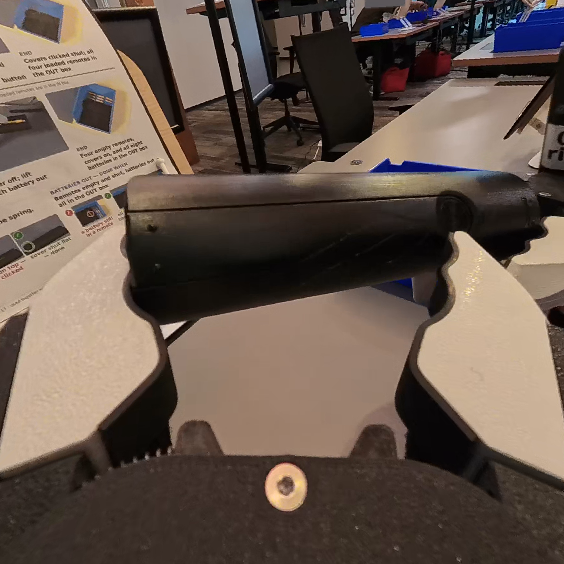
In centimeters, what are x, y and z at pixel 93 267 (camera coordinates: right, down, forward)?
(-5.2, -0.5, 9.8)

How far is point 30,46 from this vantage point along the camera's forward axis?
0.325 m

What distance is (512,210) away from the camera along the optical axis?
5.51 inches

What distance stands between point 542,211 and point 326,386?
10.72 inches

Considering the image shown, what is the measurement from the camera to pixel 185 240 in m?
0.096

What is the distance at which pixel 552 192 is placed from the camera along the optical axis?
0.613 feet

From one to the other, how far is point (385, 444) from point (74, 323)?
2.75 inches

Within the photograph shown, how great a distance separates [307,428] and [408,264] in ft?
0.910

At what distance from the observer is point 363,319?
46.0cm

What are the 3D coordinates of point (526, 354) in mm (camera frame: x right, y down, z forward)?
(53, 15, 76)

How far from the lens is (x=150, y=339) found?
0.259 feet

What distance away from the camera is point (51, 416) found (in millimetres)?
65

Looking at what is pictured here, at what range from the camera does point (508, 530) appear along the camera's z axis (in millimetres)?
49

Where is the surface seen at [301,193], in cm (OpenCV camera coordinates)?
(0.7, -3.0, 11.1)

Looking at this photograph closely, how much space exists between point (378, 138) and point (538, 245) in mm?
1077

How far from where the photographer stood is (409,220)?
0.121 metres
